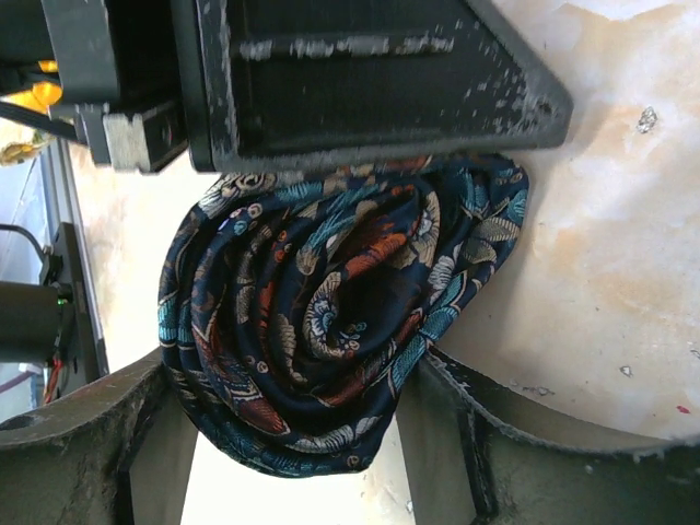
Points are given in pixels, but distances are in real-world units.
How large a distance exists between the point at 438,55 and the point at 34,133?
1.588 ft

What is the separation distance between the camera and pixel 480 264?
121 millimetres

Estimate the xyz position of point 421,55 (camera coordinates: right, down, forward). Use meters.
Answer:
(0.015, -0.044, 0.102)

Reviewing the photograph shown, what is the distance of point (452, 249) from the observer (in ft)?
0.386

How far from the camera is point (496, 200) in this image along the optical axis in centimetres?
12.5

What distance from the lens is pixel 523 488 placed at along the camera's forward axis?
0.062 metres

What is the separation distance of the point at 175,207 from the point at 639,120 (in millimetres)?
236

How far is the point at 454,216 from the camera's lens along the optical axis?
0.120m

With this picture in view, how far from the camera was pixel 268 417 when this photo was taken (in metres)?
0.103

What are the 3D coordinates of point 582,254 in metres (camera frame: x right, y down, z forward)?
(0.056, -0.002, 0.119)

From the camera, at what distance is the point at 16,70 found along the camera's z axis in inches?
4.07

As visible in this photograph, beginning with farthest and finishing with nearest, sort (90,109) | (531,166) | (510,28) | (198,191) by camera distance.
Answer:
(198,191) → (531,166) → (510,28) → (90,109)

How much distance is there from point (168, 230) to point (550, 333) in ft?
0.745

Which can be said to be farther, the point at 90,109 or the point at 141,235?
the point at 141,235

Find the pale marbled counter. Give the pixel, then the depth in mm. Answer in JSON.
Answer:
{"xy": [637, 252], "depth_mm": 112}

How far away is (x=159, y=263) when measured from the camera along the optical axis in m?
0.282

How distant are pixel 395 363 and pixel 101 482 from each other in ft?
0.219

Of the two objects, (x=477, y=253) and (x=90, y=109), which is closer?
(x=90, y=109)
